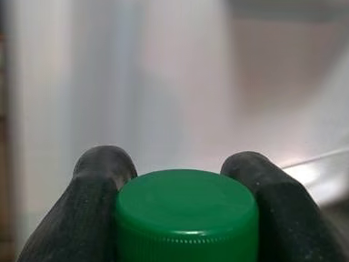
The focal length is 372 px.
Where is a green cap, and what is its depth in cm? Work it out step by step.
Position in the image: (187, 227)
Opposite edges: (117, 251), (257, 251)
Span in pixels = 257 - 117 = 140 px
True span ≈ 2.5 cm
Depth = focal length × true span / span in pixels = 372 × 2.5 / 140 = 6.6 cm
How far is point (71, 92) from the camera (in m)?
0.247
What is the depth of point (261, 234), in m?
0.070
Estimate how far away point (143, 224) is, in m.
0.062
